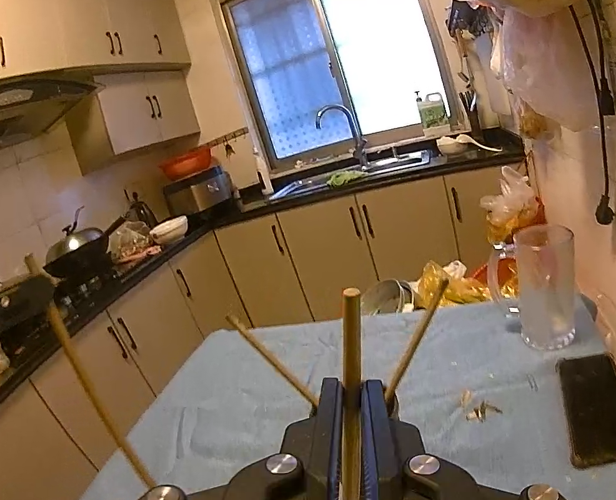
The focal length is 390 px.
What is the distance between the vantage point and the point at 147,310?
1.35m

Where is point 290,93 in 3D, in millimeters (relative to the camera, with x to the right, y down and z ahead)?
(-121, -932, 2151)

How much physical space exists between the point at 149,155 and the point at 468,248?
1840mm

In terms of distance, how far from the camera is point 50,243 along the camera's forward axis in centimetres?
150.2

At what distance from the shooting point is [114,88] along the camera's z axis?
159.9 cm

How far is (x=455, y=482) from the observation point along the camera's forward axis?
0.06m

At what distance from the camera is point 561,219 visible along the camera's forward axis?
35.95 inches

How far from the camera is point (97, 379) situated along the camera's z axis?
1.07 m

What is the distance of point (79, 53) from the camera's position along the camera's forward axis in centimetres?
130.0

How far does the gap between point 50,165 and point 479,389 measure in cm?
194.3

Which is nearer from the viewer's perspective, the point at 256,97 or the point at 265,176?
the point at 265,176

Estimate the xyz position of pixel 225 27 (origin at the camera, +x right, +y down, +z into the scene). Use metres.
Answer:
(-0.525, -1.359, 2.019)

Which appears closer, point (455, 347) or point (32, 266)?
point (32, 266)

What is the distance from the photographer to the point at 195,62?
6.865ft

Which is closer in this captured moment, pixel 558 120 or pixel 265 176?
pixel 558 120

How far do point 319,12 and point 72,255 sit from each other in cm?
174.0

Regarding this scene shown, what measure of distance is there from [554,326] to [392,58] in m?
1.85

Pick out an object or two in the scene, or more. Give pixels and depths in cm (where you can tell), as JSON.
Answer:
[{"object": "light wooden chopstick", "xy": [350, 409]}, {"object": "black phone", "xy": [597, 416], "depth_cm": 28.3}, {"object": "glass mug", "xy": [543, 288]}]
